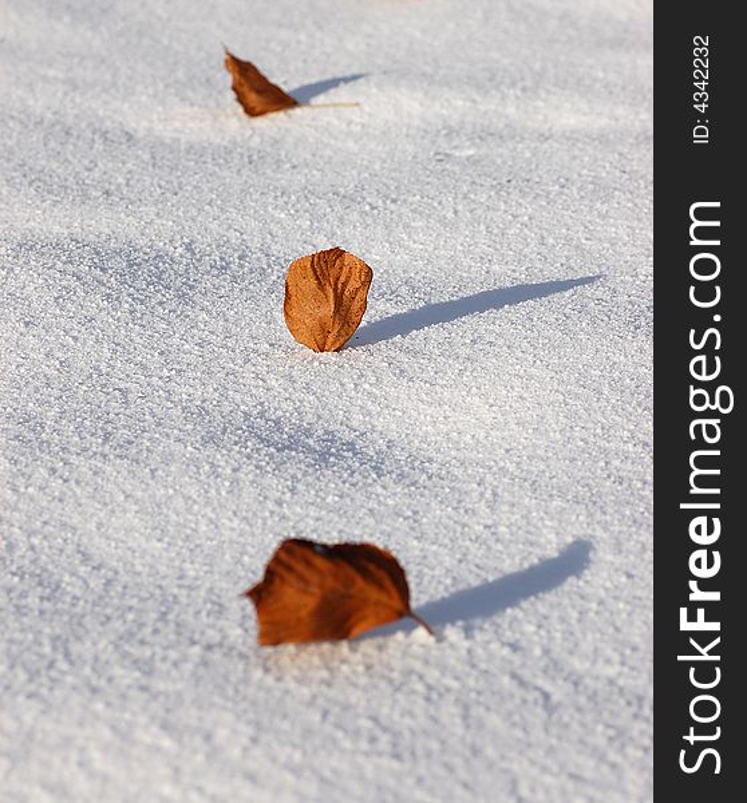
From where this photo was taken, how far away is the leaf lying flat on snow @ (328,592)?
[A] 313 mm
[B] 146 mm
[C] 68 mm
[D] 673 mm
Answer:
D
